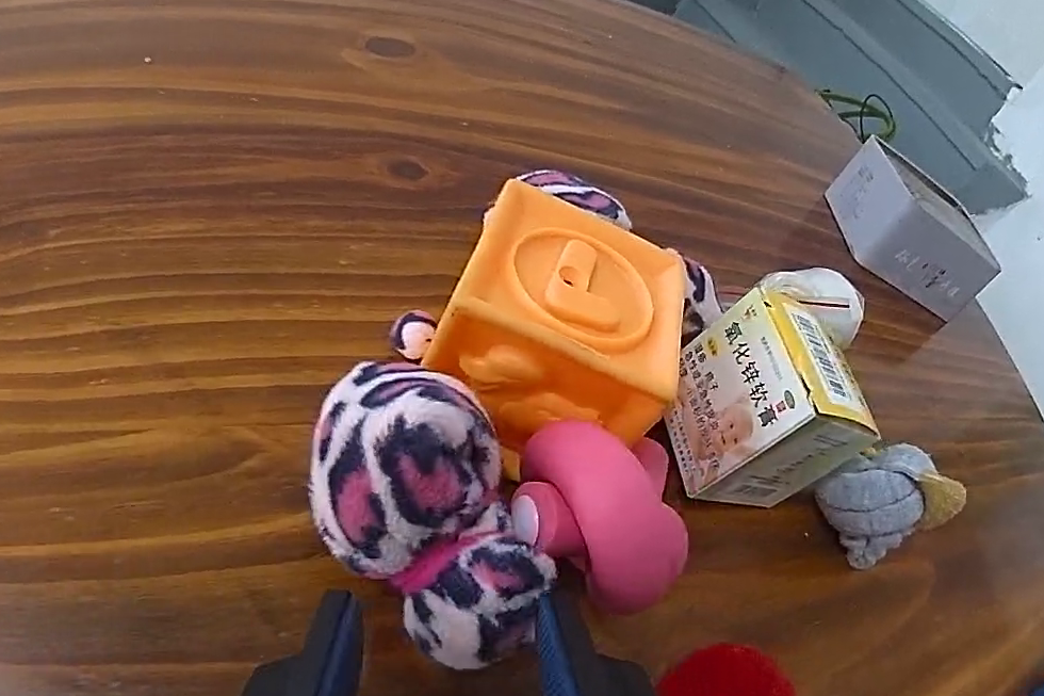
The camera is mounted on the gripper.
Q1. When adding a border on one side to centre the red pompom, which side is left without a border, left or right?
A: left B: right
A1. A

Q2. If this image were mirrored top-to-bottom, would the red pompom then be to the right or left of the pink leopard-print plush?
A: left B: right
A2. B

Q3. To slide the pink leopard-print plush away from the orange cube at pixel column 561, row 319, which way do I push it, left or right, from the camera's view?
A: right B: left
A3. B

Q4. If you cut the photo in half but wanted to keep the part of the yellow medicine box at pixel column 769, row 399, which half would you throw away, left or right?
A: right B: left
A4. B

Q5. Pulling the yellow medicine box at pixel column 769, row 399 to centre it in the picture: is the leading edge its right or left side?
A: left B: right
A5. A

